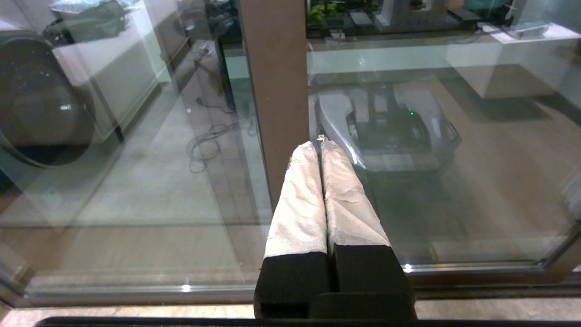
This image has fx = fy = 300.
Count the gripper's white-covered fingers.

There are two white-covered fingers.

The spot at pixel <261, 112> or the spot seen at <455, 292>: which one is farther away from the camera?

The spot seen at <455, 292>

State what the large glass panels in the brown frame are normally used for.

They are normally used to close off a space while letting light and a view through.

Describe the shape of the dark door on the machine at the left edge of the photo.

It is round.

